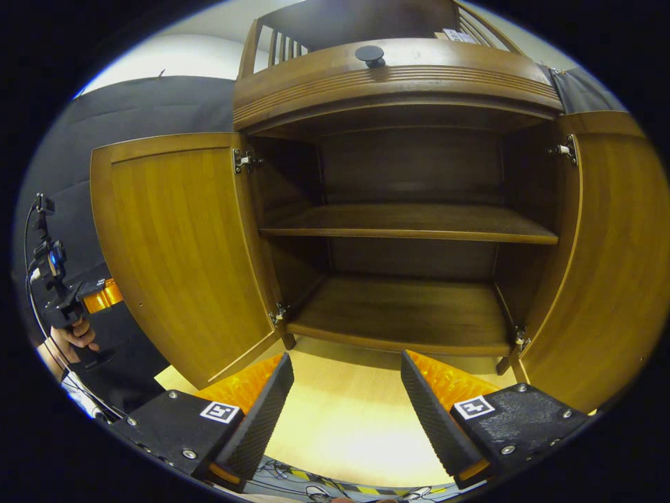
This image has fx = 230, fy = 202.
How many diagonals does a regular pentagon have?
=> A regular pentagon has five diagonals.
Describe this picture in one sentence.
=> A fisheye view past two gripper fingers shows a brown wooden cabinet with both doors open and empty shelves inside, while a hand holds another device at the left.
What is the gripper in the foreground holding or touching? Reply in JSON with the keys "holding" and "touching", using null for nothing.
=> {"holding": null, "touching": null}
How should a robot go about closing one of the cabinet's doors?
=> Push gently on the outer face of the door near its free edge, swinging it slowly around its hinges until it shuts.
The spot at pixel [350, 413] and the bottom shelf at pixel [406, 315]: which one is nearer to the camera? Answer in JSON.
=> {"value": "spot at pixel [350, 413]"}
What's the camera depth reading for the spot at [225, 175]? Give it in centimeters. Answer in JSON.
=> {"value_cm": 33.2}
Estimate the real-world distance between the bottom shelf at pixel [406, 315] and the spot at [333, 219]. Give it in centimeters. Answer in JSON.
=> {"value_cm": 31.1}
